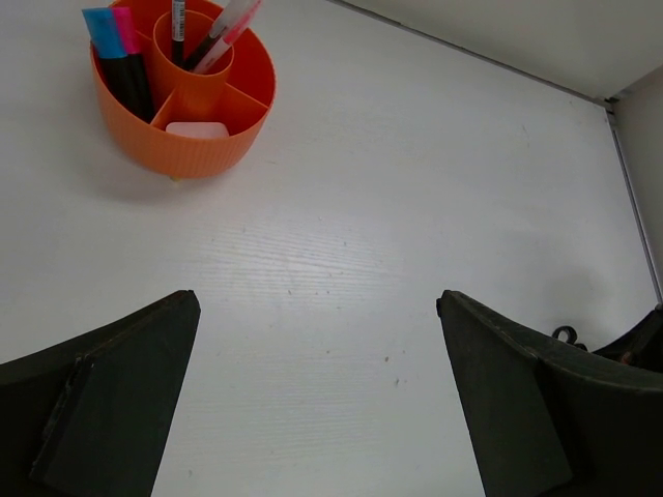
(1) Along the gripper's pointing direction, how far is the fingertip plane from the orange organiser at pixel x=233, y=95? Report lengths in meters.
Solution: Approximately 0.247 meters
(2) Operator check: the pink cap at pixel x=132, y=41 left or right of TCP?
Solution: Left
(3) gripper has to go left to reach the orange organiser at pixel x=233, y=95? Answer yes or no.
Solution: Yes
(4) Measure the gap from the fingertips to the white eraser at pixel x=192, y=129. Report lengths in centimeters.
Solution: Approximately 26.3 centimeters
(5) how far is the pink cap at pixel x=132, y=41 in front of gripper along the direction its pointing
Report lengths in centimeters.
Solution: Approximately 24.5 centimeters
